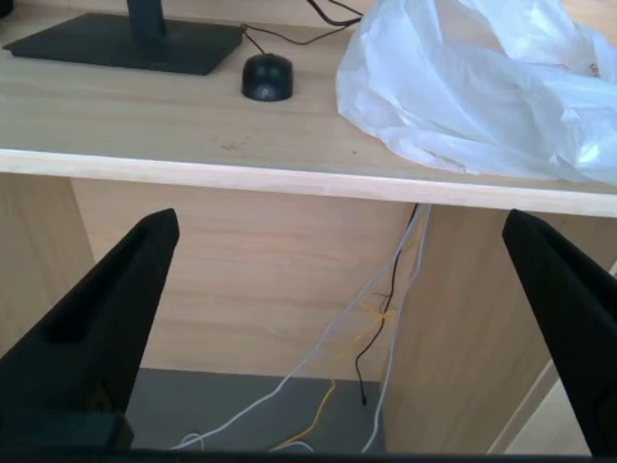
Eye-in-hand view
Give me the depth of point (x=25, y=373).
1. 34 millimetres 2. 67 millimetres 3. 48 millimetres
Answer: 2
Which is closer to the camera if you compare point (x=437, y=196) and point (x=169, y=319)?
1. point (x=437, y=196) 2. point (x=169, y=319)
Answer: 1
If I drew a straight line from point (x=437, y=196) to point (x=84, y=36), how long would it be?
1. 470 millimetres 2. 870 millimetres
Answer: 1
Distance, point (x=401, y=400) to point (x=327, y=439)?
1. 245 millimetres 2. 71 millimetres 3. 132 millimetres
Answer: 1
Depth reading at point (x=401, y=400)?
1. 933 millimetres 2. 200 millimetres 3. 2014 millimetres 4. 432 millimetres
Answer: 1
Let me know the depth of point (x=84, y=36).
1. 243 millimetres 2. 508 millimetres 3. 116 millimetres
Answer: 2
